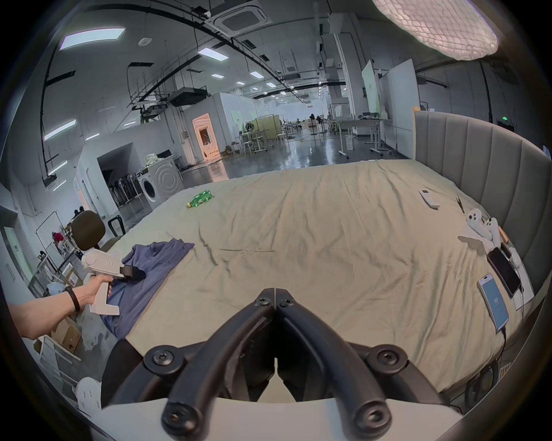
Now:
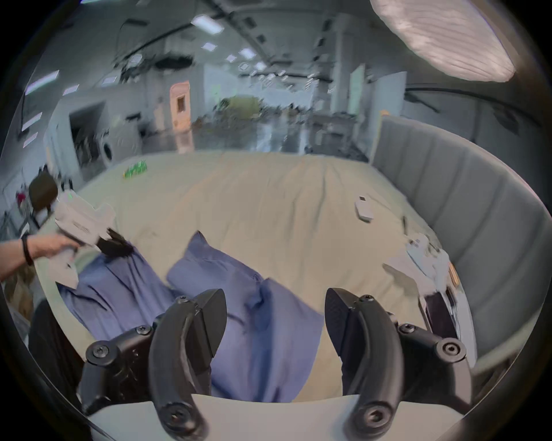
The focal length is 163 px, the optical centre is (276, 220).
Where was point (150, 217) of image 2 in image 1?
[255, 236]
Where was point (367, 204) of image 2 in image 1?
[430, 195]
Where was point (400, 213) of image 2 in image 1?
[455, 197]
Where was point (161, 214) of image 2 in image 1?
[266, 231]
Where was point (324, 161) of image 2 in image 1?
[378, 164]
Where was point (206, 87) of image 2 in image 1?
[226, 116]
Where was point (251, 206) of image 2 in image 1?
[349, 212]
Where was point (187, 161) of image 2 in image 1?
[251, 183]
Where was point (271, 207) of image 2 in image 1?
[365, 210]
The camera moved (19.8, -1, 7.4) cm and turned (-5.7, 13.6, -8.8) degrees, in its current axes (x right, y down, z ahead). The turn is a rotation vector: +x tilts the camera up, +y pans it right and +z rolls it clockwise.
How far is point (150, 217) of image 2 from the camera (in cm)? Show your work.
Match in image 1: (255, 236)
Lens distortion: too large to triangulate
Estimated depth ≈ 40.5 cm
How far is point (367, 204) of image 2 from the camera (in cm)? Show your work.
Match in image 1: (430, 195)
Lens distortion: too large to triangulate
Estimated depth ≈ 52.8 cm
